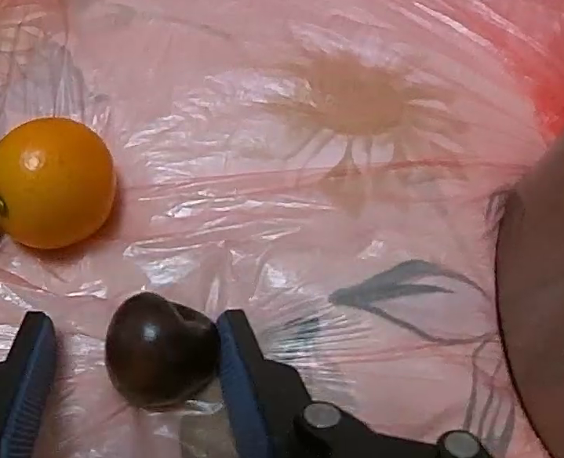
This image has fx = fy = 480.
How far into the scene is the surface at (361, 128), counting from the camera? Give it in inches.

roughly 6.6 in

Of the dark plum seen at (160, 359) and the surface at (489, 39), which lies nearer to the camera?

the dark plum seen at (160, 359)

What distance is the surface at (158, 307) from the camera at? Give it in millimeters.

roughly 104 mm

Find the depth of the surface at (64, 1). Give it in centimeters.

roughly 19.5 cm

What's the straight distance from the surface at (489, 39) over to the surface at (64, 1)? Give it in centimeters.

roughly 21.1 cm

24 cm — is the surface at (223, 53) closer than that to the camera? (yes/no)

yes

